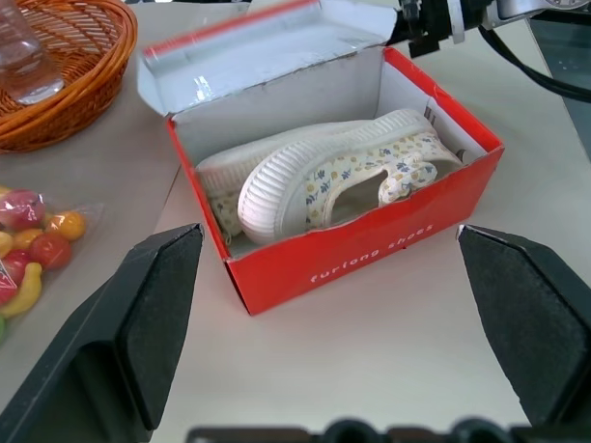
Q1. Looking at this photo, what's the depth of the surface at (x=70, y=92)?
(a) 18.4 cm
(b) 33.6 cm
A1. (b) 33.6 cm

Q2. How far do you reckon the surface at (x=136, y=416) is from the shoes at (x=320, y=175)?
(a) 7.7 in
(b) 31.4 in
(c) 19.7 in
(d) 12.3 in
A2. (a) 7.7 in

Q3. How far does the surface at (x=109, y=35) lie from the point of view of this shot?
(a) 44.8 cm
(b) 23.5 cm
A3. (a) 44.8 cm

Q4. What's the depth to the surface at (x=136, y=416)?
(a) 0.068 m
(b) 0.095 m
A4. (a) 0.068 m

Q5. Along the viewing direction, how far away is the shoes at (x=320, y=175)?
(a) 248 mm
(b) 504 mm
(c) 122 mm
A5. (a) 248 mm

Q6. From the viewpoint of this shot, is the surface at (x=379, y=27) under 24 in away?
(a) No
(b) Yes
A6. (b) Yes

